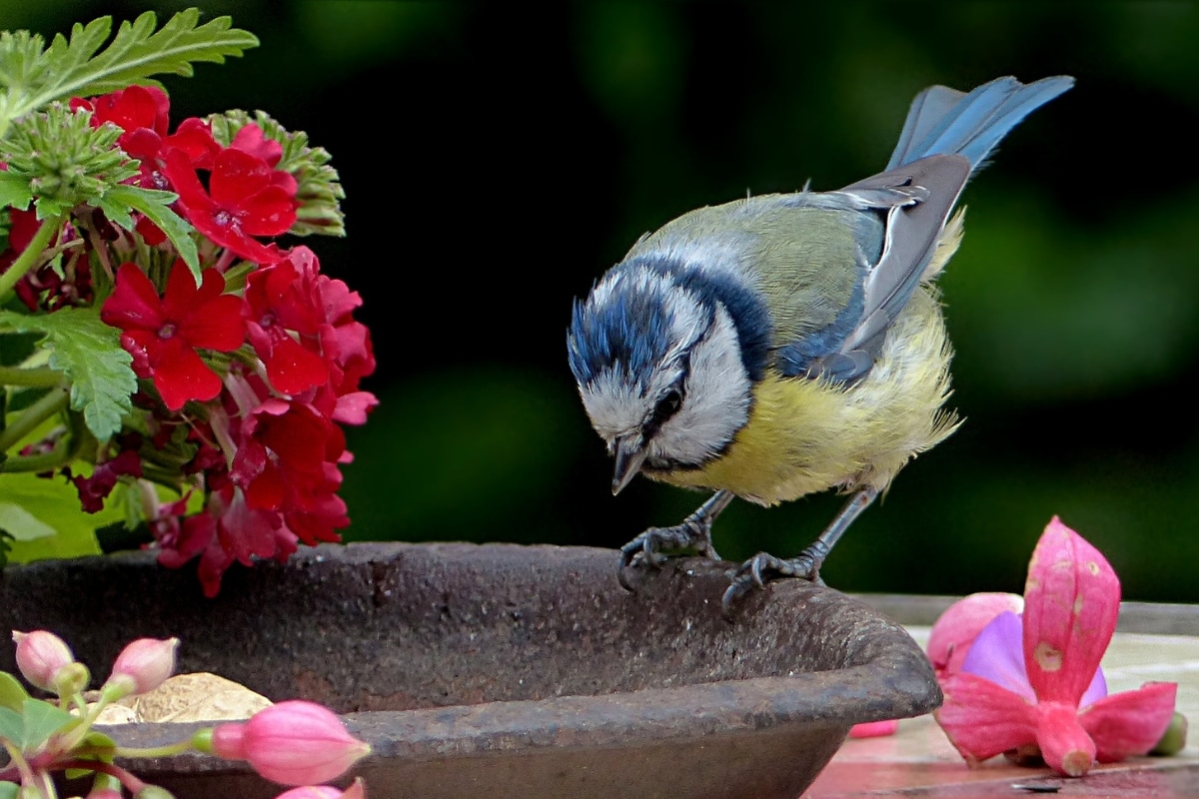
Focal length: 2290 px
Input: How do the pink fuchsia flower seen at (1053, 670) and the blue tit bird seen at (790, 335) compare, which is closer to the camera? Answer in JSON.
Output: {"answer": "pink fuchsia flower"}
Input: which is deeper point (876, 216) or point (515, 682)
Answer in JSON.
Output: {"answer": "point (876, 216)"}
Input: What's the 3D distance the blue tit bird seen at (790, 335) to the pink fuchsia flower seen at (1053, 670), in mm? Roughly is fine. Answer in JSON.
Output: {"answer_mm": 94}
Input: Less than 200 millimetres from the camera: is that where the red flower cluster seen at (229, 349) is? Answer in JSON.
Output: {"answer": false}
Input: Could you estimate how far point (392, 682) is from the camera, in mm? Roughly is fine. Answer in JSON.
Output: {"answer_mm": 321}
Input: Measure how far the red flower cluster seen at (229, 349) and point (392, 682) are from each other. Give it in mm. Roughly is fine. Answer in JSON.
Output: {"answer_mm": 56}
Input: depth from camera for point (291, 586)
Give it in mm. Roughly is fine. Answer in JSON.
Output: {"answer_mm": 333}
